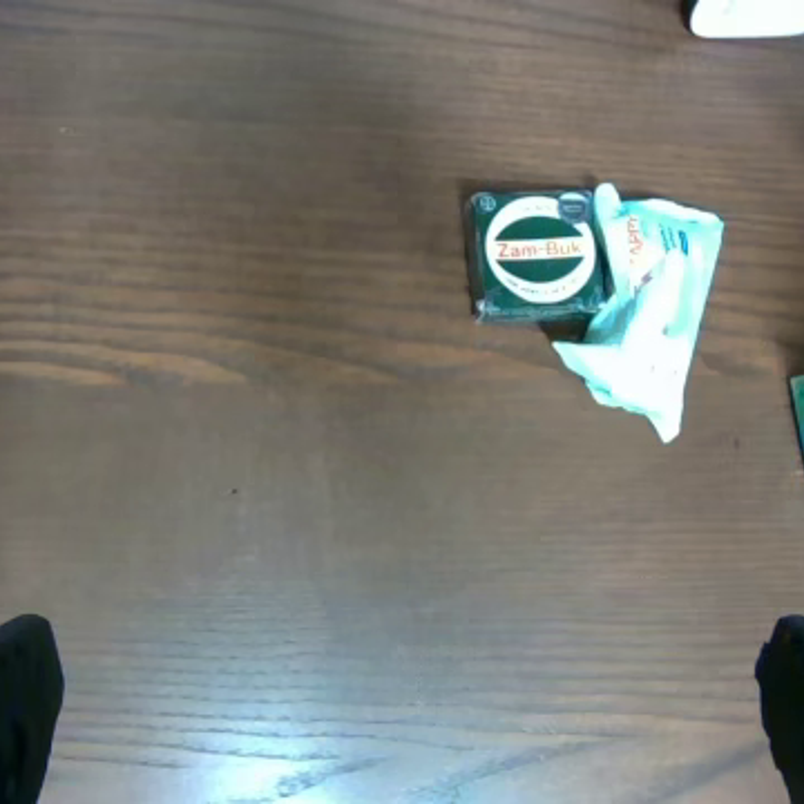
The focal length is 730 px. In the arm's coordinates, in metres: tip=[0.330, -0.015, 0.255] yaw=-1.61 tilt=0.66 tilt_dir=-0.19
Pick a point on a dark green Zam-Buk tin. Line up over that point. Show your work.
Dark green Zam-Buk tin: at (539, 269)
Going straight down, the gripper lands at: (340, 576)
Error right in the image ≈ 0.094 m
Error up in the image ≈ 0.150 m
Image right, in the arm's axes = (cos(yaw), sin(yaw)) = (cos(-1.61), sin(-1.61)) = (-0.039, -0.999)
Image up, in the arm's axes = (-sin(yaw), cos(yaw)) = (0.999, -0.039)
Move = error right × image right + error up × image up = 0.094 × (-0.039, -0.999) + 0.150 × (0.999, -0.039) = (0.146, -0.100) m
New position = tip + move = (0.330, -0.015) + (0.146, -0.100) = (0.476, -0.115) m
Distance to move = √(0.146² + (-0.100)²) = 0.177 m
Already lined up (within 0.02 m)? 0.177 ≥ 0.02, so no
